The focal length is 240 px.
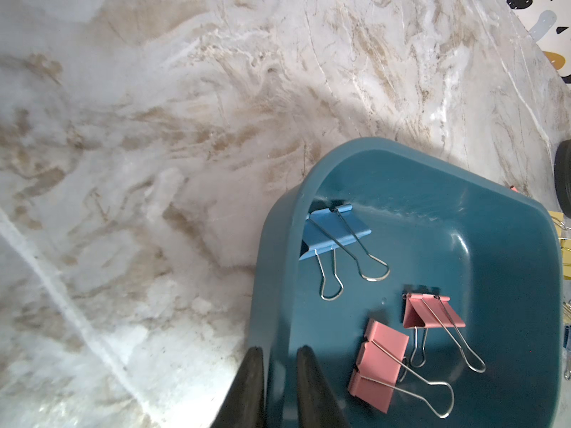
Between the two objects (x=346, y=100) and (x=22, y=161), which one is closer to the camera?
(x=22, y=161)

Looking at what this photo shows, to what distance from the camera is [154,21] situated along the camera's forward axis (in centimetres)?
13.4

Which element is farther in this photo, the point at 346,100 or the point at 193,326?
the point at 346,100

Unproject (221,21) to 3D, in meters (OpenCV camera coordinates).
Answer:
(-0.040, -0.111, 0.151)

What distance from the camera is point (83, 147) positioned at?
0.380 ft

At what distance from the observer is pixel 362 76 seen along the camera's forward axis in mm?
201

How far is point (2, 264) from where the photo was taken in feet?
0.330

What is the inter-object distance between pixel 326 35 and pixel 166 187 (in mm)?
159

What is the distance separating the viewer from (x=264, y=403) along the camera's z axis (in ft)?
0.249

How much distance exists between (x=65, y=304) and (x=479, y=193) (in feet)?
0.802

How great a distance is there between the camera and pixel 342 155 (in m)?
0.104

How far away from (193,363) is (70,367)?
0.055 m

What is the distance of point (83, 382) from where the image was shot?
0.110 metres

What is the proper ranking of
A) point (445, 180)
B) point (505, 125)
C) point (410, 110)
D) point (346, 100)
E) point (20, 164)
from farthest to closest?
point (505, 125) > point (410, 110) > point (346, 100) > point (445, 180) > point (20, 164)

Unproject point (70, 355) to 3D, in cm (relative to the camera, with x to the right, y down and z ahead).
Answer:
(-10.0, 6.2, 10.8)

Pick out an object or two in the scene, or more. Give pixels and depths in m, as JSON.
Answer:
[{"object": "dark teal storage box", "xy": [498, 223], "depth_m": 0.198}, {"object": "blue binder clip", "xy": [321, 235], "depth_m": 0.148}]

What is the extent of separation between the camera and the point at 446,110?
0.250m

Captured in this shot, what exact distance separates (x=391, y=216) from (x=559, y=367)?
154 mm
